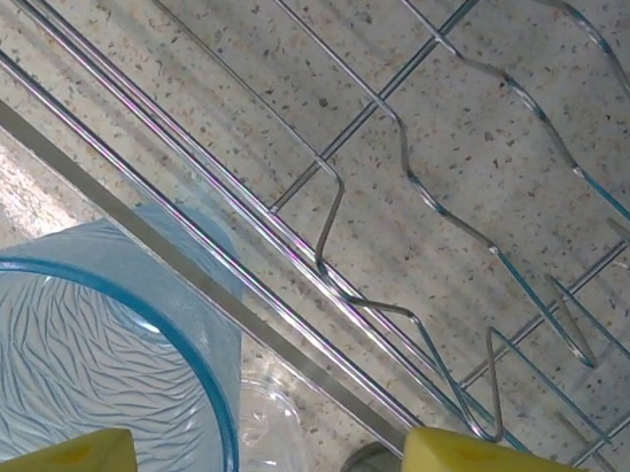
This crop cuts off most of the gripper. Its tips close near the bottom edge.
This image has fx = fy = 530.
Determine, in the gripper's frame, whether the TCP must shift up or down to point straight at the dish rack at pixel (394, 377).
Down

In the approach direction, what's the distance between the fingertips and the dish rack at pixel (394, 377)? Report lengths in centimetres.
13.0 cm

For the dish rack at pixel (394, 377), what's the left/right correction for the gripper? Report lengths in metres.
Right 0.061 m

